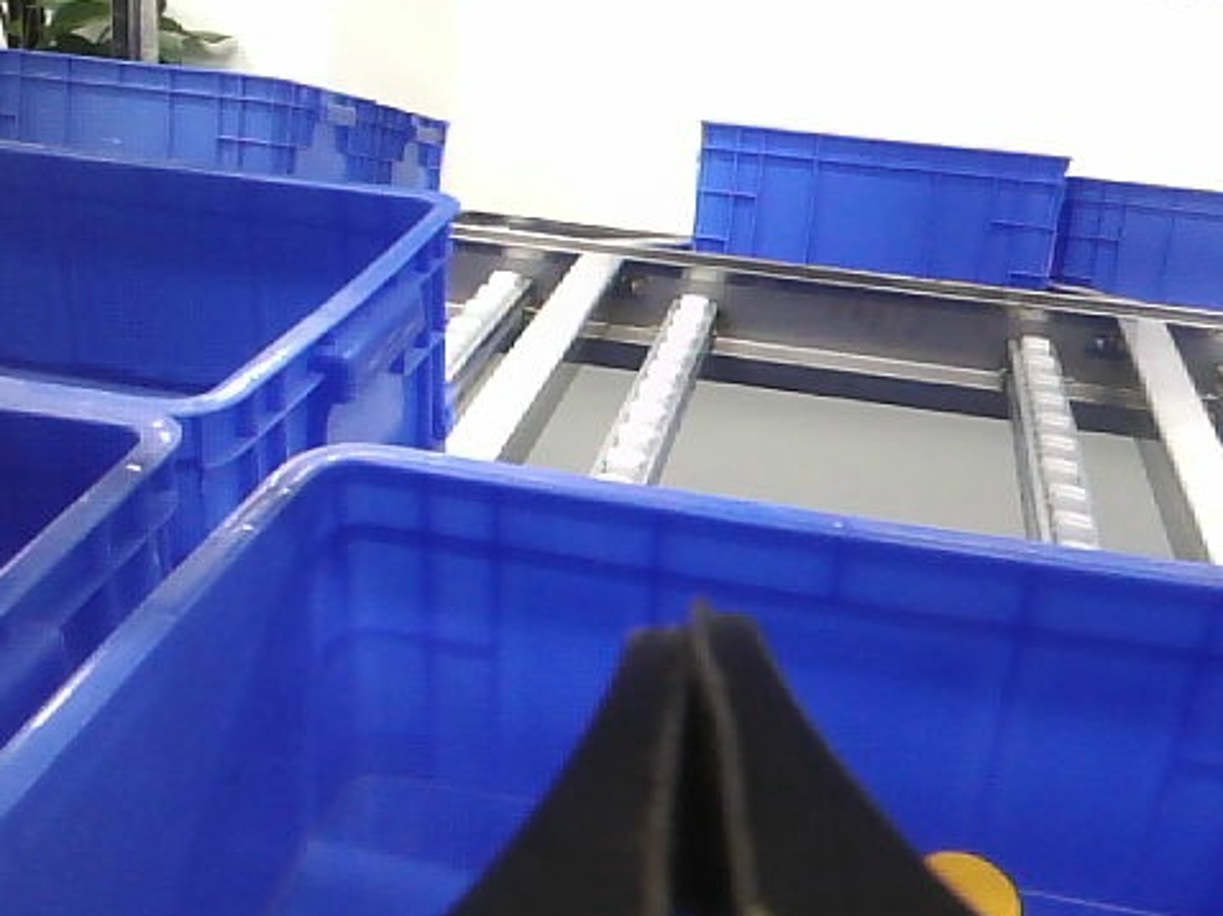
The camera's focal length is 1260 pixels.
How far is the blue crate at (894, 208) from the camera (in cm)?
148.1
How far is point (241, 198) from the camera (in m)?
0.822
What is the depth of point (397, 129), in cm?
193.1
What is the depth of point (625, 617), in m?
0.501
